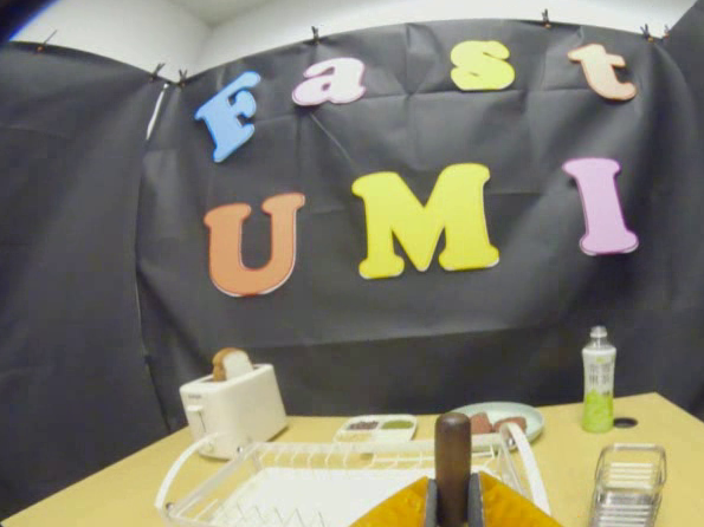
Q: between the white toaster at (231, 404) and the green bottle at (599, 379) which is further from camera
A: The white toaster.
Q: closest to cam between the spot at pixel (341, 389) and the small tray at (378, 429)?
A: The small tray at (378, 429).
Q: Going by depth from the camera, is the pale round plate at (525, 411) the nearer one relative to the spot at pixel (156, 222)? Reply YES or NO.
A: YES.
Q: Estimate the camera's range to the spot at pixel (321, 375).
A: 949 millimetres.
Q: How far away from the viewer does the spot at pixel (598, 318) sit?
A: 785 millimetres.
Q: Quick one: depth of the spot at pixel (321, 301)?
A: 976 millimetres.
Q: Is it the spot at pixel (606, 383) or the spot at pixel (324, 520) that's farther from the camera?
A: The spot at pixel (606, 383).
